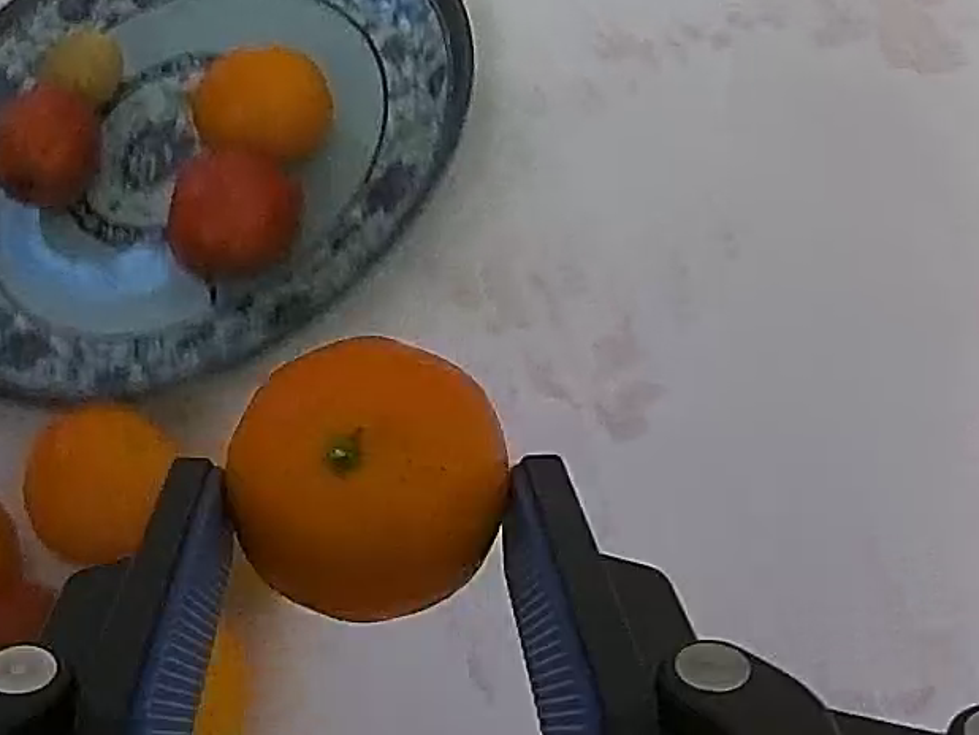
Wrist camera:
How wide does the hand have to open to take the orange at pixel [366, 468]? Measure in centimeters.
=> About 3.3cm.
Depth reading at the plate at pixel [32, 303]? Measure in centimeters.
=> I'd say 24.9cm.
